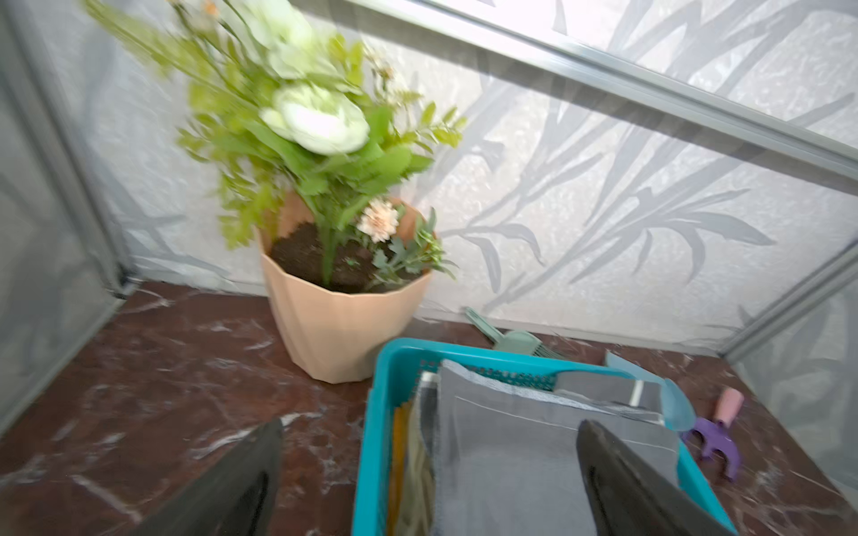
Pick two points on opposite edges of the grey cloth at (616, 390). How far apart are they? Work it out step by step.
Real size ~ 12.5 cm
Edges: (556, 379), (660, 398)
Size in the image = sqrt((660 - 556)**2 + (398 - 379)**2) = 106 px
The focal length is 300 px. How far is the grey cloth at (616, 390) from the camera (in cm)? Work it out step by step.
Distance = focal length * real size / size in the image = 300 * 12.5 / 106 = 35.4 cm
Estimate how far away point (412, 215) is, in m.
0.39
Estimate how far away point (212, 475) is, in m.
0.07
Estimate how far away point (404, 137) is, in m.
0.25
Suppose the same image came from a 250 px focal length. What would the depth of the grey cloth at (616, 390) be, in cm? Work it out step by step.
Distance = focal length * real size / size in the image = 250 * 12.5 / 106 = 29.5 cm
